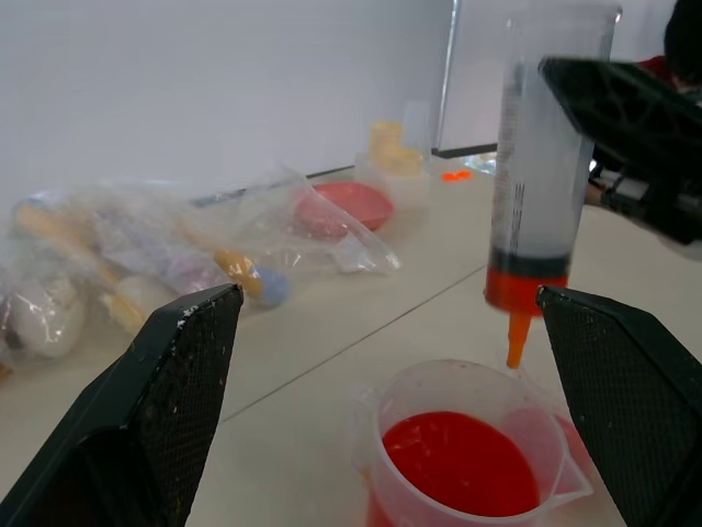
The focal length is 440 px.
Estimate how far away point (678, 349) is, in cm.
6.8
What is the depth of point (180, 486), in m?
0.068
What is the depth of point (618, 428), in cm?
7.3
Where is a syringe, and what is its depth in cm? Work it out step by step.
Location: (544, 156)
Edges: (497, 173), (585, 190)
Span in pixels = sqrt((585 - 497)^2 + (190 - 173)^2) = 90 px
Actual span ≈ 3.7 cm
Distance from the camera = focal length * actual span / span in pixels = 440 * 3.7 / 90 = 18.1 cm
